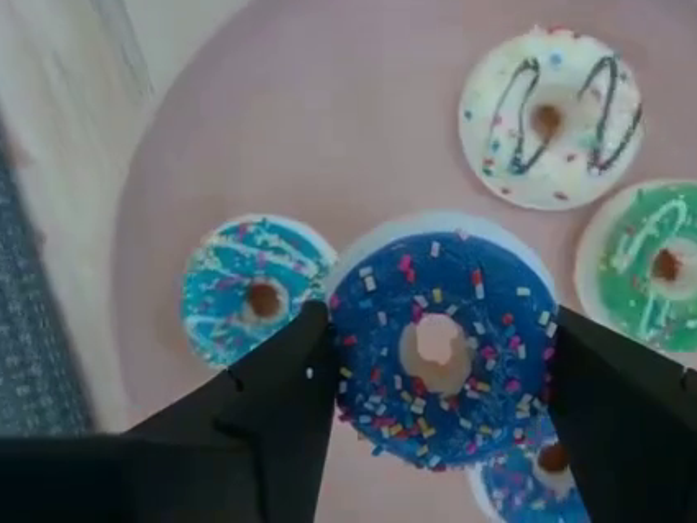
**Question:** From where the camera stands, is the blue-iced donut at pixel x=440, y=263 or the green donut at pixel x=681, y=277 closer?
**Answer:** I'd say the blue-iced donut.

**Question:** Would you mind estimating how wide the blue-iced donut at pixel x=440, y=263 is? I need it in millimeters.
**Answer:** Maybe 38mm.

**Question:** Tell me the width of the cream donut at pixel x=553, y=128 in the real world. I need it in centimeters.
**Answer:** 4.8cm or so.

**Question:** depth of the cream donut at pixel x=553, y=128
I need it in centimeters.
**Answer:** Close to 14.1cm.

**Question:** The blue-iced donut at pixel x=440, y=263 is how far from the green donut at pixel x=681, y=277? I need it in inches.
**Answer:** Just about 3.4in.

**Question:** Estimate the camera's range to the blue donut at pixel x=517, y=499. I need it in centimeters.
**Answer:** Somewhere near 14.4cm.

